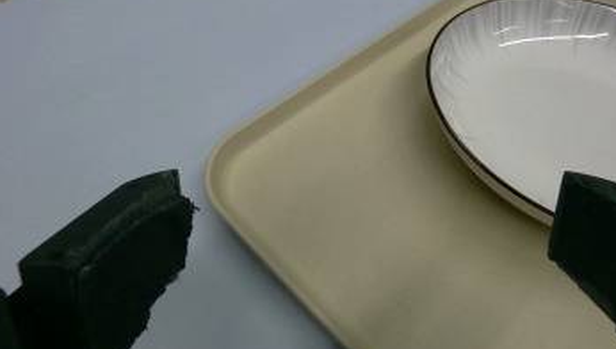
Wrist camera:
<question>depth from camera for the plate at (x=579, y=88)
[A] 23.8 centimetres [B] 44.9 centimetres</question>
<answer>[A]</answer>
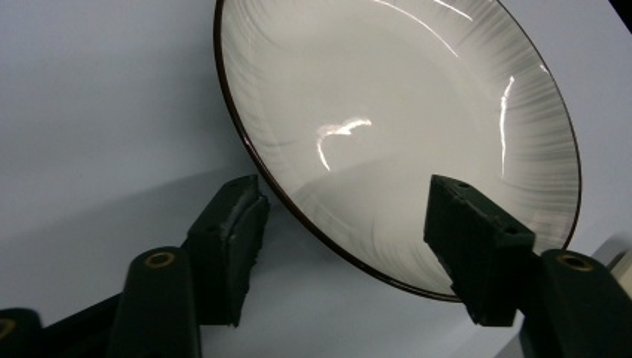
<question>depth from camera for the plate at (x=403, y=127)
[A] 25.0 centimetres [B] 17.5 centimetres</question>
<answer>[B]</answer>
